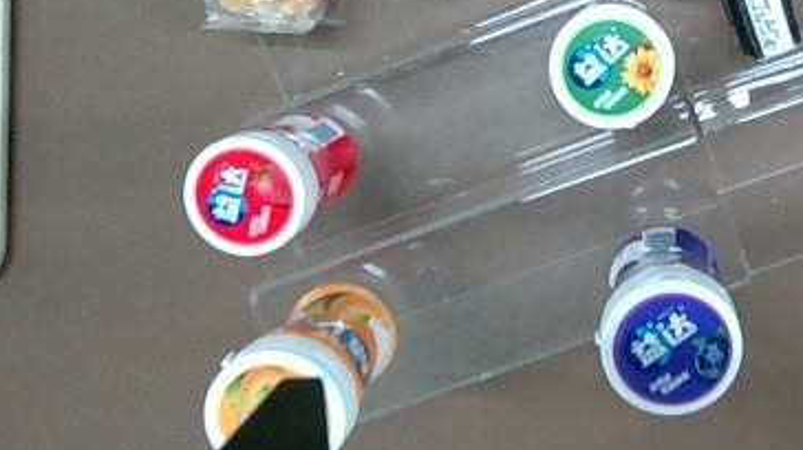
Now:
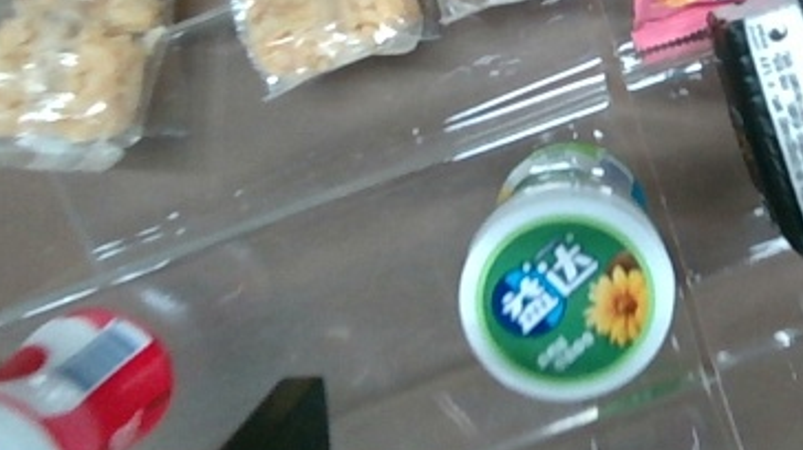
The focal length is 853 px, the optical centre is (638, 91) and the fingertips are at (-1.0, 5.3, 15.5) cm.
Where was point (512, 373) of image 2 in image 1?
[580, 110]
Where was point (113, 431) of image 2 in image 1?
[332, 176]
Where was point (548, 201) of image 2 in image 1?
[600, 12]
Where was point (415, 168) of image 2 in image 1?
[509, 29]
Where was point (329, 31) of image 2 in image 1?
out of view
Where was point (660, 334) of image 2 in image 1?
[665, 90]
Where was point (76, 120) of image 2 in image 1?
out of view
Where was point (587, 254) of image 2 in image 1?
[623, 39]
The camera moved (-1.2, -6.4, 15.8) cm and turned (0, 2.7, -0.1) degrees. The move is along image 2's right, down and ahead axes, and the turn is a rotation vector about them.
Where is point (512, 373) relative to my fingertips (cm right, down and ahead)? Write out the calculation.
In image 1: (580, 110)
Lens distortion: small
With the camera's turn undone = (580, 110) rotated by (0, -2.7, 0.1) degrees = (539, 110)
Disparity in y = 110 - 373 = -263 px
Pixels from centre = 110 - 91 = 19 px
Depth = (focal length * move down - pixels from centre * move ahead) / disparity = (853 * (-6.4) - 19 * 15.8) / (-263) = (-5459.2 - 300.2) / (-263) = -5759.4 / (-263) = 21.9 cm
Right of the camera = (x - centre x) * depth / focal length = (512 - 638) * 21.9 / 853 = -3.2 cm
Down from the camera = (y - centre y) * depth / focal length = (373 - 91) * 21.9 / 853 = 7.2 cm
Offset = (right, down, depth) - fingertips = (-3.2, 7.2, 21.9) - (-1.0, 5.3, 15.5) = (-2.2, 1.9, 6.4) cm
If I closed now, would that point be between the fingertips? no
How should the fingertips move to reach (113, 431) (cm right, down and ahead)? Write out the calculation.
In image 1: (332, 176)
Lens distortion: small
With the camera's turn undone = (332, 176) rotated by (0, -2.7, 0.1) degrees = (286, 177)
Disparity in y = 177 - 431 = -254 px
Pixels from centre = 177 - 91 = 86 px
Depth = (focal length * move down - pixels from centre * move ahead) / disparity = (853 * (-6.4) - 86 * 15.8) / (-254) = (-5459.2 - 1358.8) / (-254) = -6818 / (-254) = 26.8 cm
Right of the camera ~ -16.7 cm
Down from the camera ~ 10.9 cm
Offset = (right, down, depth) - fingertips = (-16.7, 10.9, 26.8) - (-1.0, 5.3, 15.5) = (-15.7, 5.6, 11.3) cm
If I closed now, would that point be between the fingertips? no
